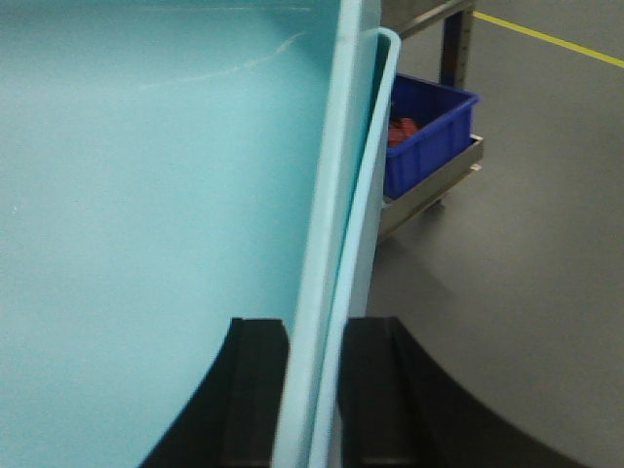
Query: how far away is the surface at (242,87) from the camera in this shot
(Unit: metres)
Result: Close to 0.227 metres.
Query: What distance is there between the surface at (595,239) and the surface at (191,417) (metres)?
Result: Best guess: 1.794 metres.
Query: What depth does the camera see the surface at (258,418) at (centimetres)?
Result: 8.5 centimetres or so.
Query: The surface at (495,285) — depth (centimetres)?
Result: I'd say 106.4 centimetres.
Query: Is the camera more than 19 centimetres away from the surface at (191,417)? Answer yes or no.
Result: no
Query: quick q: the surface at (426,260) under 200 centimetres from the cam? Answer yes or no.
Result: yes
